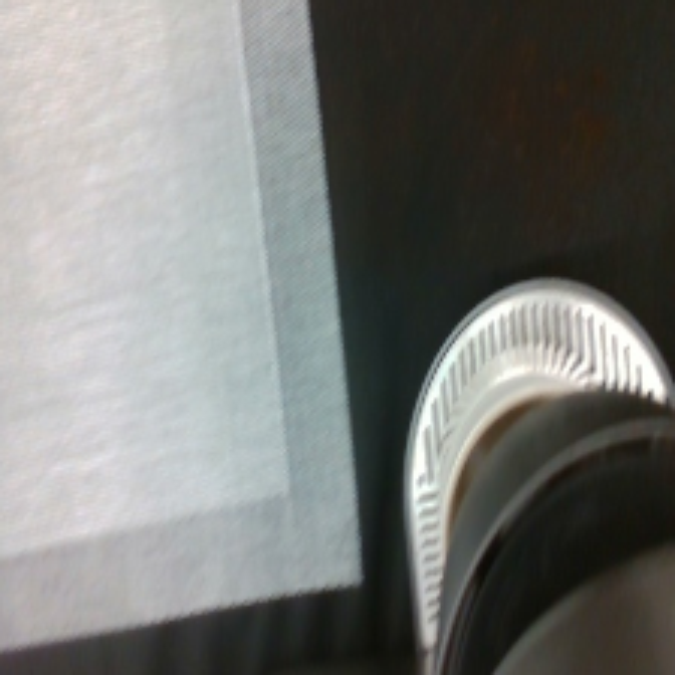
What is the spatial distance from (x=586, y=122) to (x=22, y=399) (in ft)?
1.185

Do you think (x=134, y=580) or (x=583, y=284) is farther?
(x=134, y=580)

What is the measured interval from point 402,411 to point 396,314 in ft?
0.126

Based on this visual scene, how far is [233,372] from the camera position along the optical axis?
1.490ft

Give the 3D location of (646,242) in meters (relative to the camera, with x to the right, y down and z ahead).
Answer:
(0.165, -0.035, 0.413)

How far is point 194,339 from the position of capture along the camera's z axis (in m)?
0.457

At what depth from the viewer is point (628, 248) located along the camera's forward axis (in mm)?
415

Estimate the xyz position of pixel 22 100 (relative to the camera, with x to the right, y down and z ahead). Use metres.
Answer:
(-0.203, -0.099, 0.466)

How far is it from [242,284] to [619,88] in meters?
0.228

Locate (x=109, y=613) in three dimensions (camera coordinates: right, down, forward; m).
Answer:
(-0.151, 0.116, 0.474)

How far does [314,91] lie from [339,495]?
16.1cm

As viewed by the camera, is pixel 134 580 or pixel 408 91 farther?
pixel 134 580

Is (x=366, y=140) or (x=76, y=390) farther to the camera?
(x=76, y=390)

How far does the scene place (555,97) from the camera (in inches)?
16.40

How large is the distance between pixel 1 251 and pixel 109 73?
10.4 centimetres

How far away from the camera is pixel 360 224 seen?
1.433ft

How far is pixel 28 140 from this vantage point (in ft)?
1.532

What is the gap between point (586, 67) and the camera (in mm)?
413

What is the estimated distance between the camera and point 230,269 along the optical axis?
451 mm

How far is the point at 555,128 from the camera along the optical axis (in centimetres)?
41.7

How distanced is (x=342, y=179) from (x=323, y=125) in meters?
0.024
